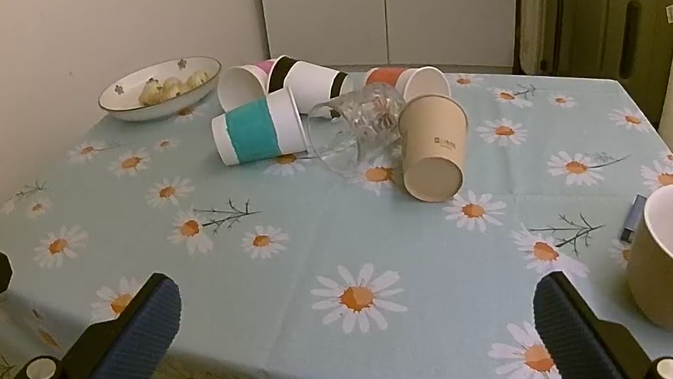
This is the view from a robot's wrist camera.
Should I tell a person facing the camera to turn to their left from the beige cup located at (432, 123) to find the teal-banded paper cup located at (258, 130)?
A) yes
B) no
-> B)
Trading the positions of the beige cup located at (432, 123) and the teal-banded paper cup located at (258, 130), which of them, the beige cup located at (432, 123) or the teal-banded paper cup located at (258, 130), moves to the right?
A) the beige cup
B) the teal-banded paper cup
-> B)
